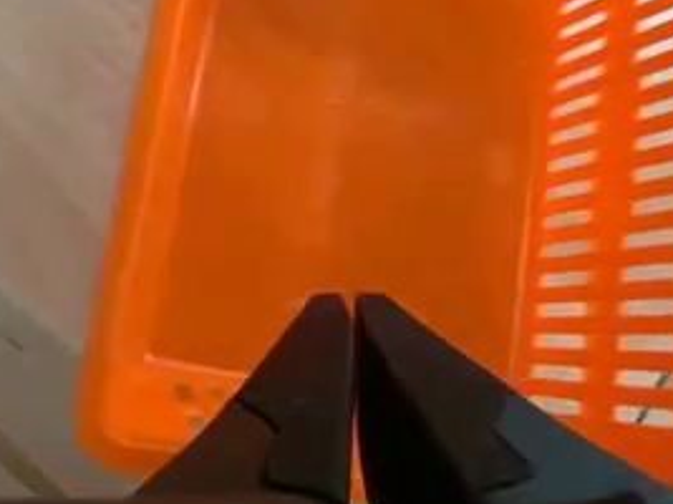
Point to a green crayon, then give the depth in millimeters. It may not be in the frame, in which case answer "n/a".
n/a
Locate an orange basket with one point. It may not be in the frame, in which case answer "n/a".
x=429, y=112
How far is pixel x=182, y=205 from me, looking through this camera in millimeters?
210 mm
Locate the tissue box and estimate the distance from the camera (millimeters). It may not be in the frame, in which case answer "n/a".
n/a
